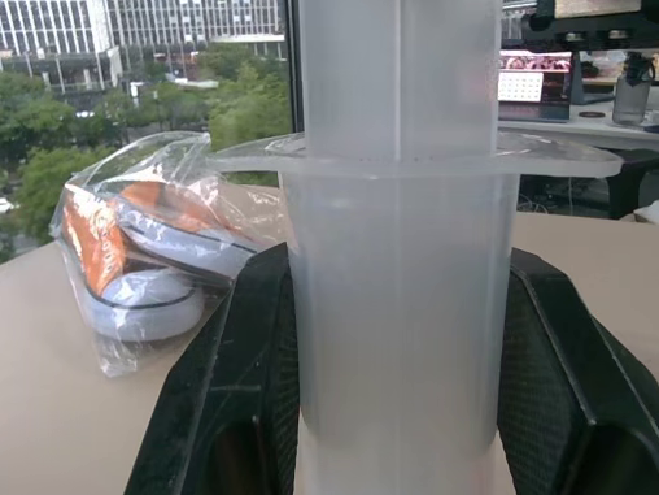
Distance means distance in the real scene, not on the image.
**Next, the distance between the spot at (139,320) and the spot at (328,186).**
321 millimetres

**Give me the range from the camera to the spot at (69,216).**
379 millimetres

**the depth at the spot at (328,186)?**
73 millimetres

